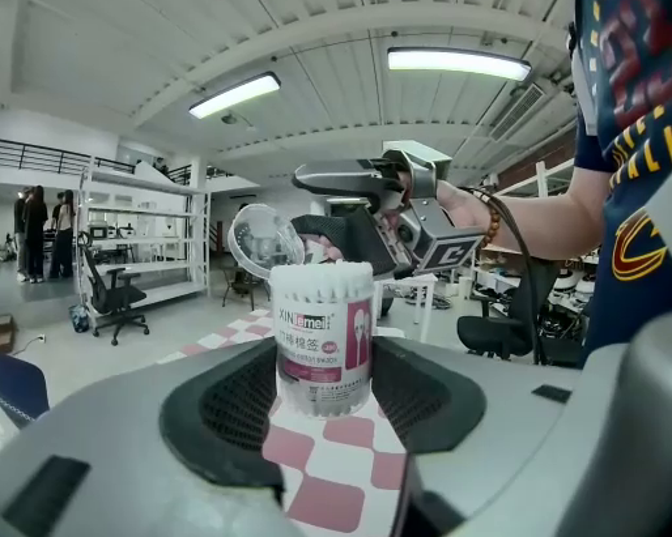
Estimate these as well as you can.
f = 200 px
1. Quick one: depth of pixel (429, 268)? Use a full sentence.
The distance from the camera to pixel (429, 268) is 0.20 m.
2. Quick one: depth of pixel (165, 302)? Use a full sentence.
The distance from the camera to pixel (165, 302) is 2.55 m.
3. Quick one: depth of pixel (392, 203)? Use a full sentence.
The distance from the camera to pixel (392, 203) is 0.20 m.
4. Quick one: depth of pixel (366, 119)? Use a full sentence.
The distance from the camera to pixel (366, 119) is 2.52 m.
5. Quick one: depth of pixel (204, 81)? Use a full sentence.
The distance from the camera to pixel (204, 81) is 1.25 m.
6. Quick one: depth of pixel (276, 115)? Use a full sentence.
The distance from the camera to pixel (276, 115) is 2.35 m.
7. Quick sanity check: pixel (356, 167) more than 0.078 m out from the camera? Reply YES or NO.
YES
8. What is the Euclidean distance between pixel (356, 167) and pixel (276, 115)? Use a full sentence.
The Euclidean distance from pixel (356, 167) to pixel (276, 115) measures 3.21 m.
